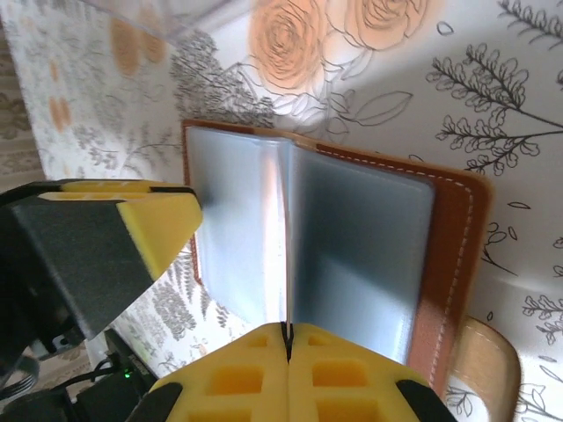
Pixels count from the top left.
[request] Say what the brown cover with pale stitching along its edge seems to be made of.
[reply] Leather or imitation leather
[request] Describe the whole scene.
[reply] An open brown stitched holder with clear plastic sleeves lies on a white surface printed with line-drawn plants and orange roses. Yellow gripper fingers reach in from the bottom edge, and another black and yellow device extends in from the left. Some dark equipment with a small green light and a cable sits at the lower left.
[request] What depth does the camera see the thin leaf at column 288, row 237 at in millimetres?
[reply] Roughly 146 mm.
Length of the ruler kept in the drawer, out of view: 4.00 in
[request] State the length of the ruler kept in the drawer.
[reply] 4.00 in
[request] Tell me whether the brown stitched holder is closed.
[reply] No, it's open.
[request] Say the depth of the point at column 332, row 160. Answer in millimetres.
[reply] Roughly 119 mm.
